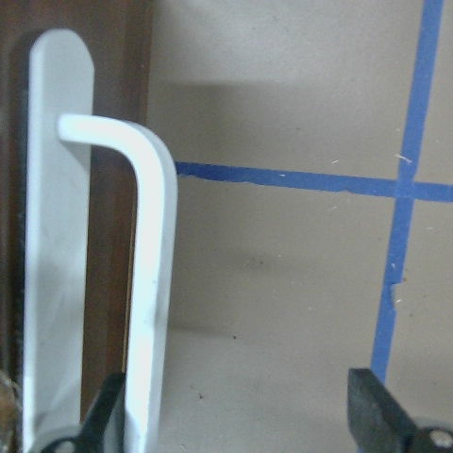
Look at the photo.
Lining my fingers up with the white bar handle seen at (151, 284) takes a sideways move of 27 millimeters to the left.
